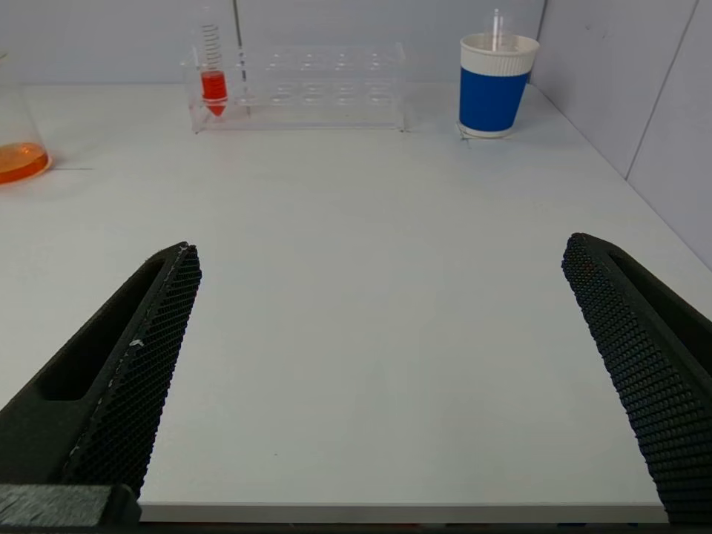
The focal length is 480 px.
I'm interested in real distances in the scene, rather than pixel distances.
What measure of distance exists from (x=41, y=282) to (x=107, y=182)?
14.8cm

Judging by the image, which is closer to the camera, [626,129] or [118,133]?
[626,129]

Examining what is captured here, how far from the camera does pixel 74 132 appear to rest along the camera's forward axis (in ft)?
1.776

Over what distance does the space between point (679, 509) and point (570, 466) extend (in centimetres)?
16.2

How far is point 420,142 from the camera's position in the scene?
52.1cm

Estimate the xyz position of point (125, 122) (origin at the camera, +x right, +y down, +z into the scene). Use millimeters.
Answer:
(-273, -172, 566)

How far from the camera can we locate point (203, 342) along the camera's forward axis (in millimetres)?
289

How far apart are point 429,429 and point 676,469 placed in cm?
16.8

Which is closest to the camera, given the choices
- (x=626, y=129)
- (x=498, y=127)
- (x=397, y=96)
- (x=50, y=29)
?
(x=626, y=129)

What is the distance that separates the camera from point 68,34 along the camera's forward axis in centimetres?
63.9

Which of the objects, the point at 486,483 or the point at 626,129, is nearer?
the point at 486,483

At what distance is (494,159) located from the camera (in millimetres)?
490

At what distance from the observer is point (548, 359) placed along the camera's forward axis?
0.923 ft

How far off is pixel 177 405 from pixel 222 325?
0.200 ft

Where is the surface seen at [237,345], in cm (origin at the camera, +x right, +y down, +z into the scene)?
(-7.1, 4.7, 28.7)

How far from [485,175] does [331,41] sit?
326mm

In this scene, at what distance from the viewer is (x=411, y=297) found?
32.3 centimetres

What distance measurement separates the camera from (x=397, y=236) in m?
0.381

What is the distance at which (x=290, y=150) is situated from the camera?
1.650ft

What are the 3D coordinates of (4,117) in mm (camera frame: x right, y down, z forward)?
(-314, -134, 423)

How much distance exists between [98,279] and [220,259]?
8.6cm

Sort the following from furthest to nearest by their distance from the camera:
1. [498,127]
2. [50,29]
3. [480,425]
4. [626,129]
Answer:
[50,29] > [498,127] > [626,129] > [480,425]
